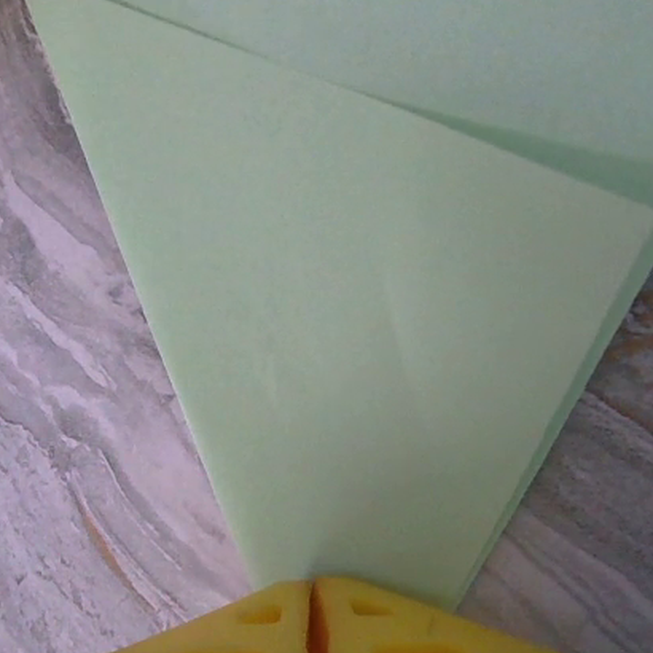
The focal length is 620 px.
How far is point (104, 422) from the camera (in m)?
0.104
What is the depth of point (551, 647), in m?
0.080
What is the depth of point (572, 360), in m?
0.070
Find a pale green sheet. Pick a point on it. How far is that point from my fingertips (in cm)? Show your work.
Where the fingertips would meet: at (324, 610), depth ≈ 9.3 cm
Pale green sheet: at (381, 295), depth ≈ 7.6 cm
Forward = object depth - fingertip depth = 7.6 - 9.3 = -1.7 cm
Right of the fingertips ≈ 0.7 cm
Down from the fingertips ≈ -4.5 cm
Distance = √(forward² + right² + down²) = √((-1.7)² + 0.7² + (-4.5)²) = 4.9 cm
